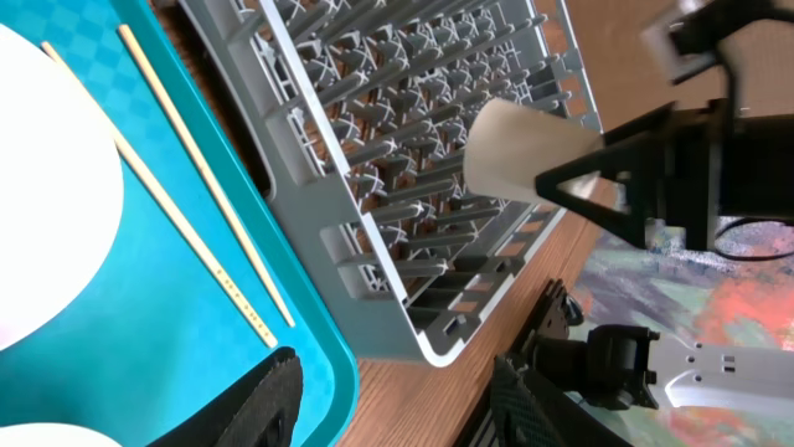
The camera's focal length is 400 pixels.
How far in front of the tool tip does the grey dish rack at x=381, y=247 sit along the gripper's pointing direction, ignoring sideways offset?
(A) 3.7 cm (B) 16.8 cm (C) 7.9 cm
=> (B)
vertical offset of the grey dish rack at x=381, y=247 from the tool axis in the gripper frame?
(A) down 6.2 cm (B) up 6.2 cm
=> (A)
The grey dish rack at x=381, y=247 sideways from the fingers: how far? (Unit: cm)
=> Left 1.1 cm.
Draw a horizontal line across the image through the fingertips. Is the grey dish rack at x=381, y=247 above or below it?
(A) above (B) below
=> (A)
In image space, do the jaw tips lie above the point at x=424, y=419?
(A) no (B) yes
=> (B)
